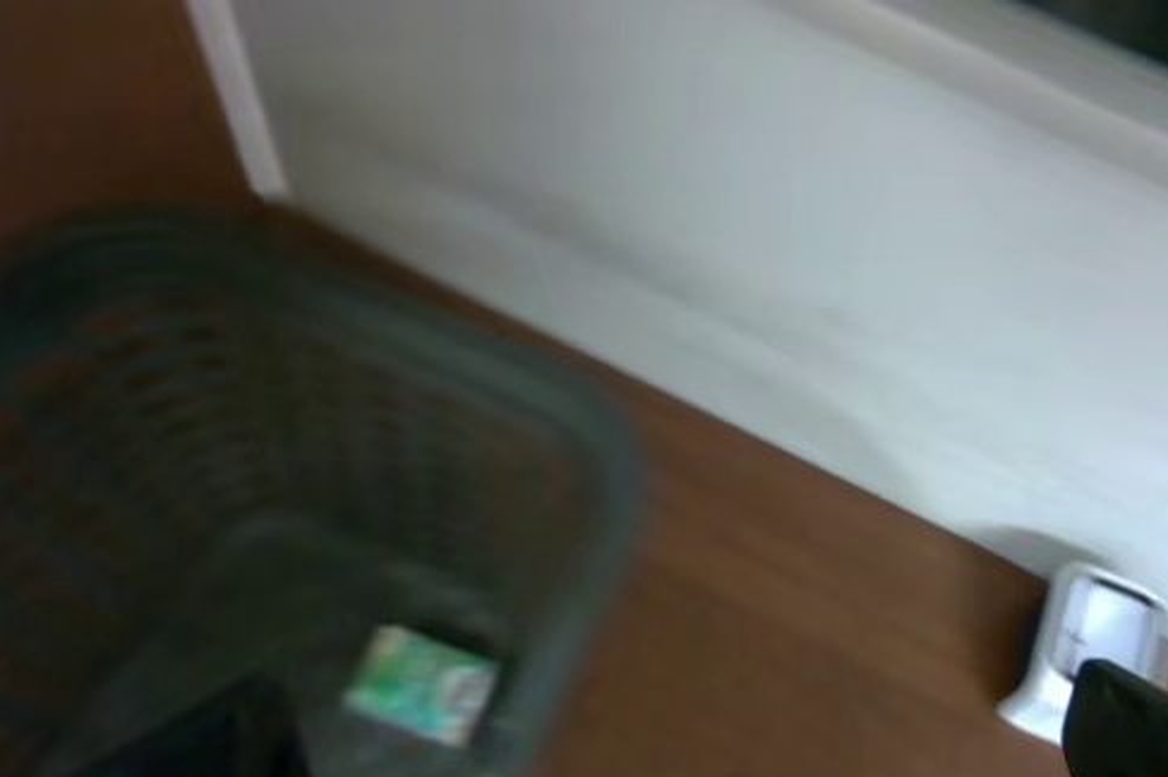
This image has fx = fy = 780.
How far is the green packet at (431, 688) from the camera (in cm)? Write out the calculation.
True span ≈ 8.1 cm
Edges: (362, 663), (483, 708)
Span in the image = √((483 - 362)² + (708 - 663)²) = 129 px
Distance from the camera = focal length · true span / span in the image = 780 · 8.1 / 129 = 49.0 cm
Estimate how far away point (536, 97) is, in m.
0.527
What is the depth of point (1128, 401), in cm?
51.2
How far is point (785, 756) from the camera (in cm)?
57.0
